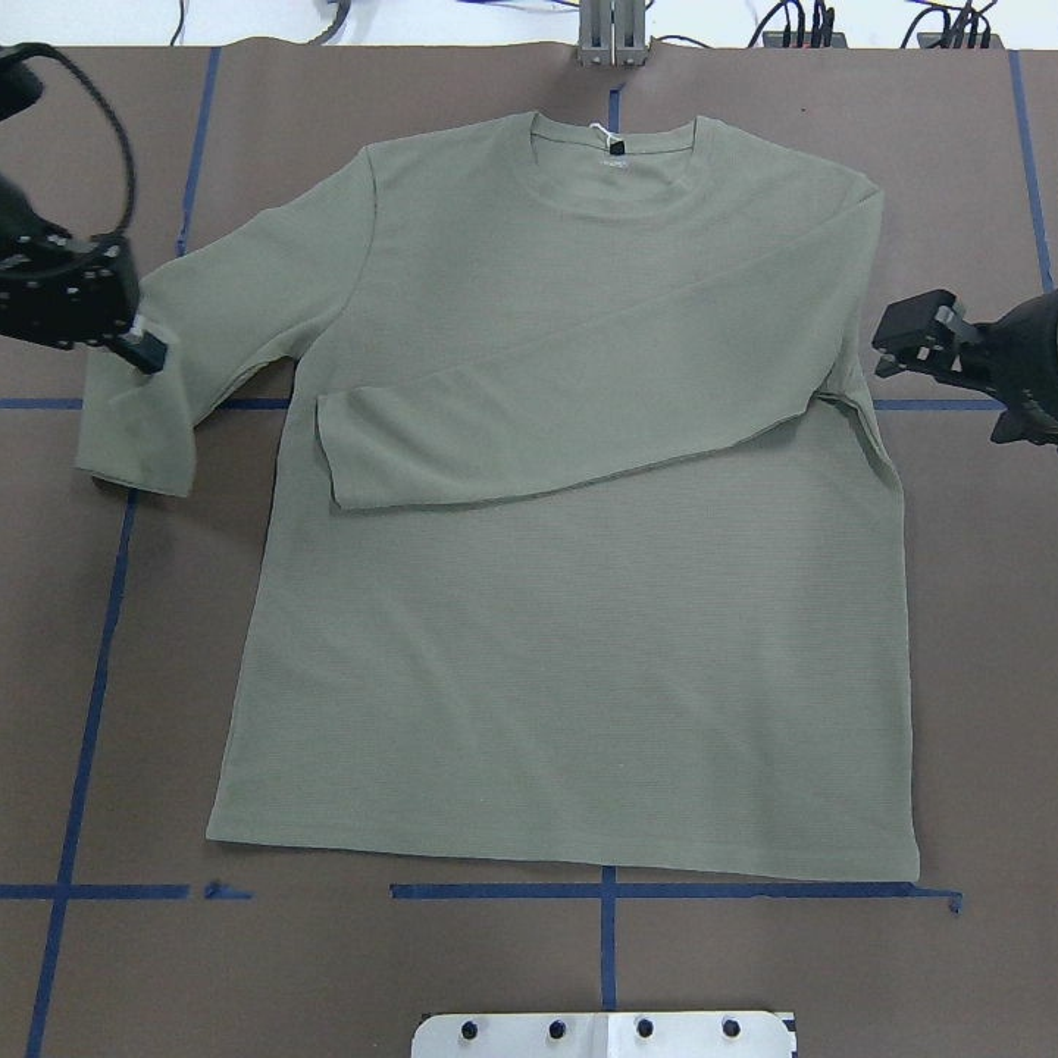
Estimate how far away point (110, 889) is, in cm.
75.6
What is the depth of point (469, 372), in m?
0.900
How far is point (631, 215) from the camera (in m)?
0.965
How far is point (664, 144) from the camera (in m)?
0.990
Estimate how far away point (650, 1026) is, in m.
0.707
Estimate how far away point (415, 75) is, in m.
1.027
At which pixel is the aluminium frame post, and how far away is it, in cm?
(612, 33), 99.1 cm
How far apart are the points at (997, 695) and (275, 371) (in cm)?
66.6
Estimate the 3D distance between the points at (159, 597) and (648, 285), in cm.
49.5
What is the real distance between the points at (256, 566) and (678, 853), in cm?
41.0
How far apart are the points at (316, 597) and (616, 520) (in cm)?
25.1
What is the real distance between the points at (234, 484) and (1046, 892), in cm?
72.1
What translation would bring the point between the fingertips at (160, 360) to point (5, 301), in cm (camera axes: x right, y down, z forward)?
-5.3, -2.1, -8.5
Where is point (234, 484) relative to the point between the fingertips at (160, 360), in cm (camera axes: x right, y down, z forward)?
-1.7, 7.6, 17.1
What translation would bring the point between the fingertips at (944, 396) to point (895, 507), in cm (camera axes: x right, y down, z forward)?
1.4, 7.0, 18.3
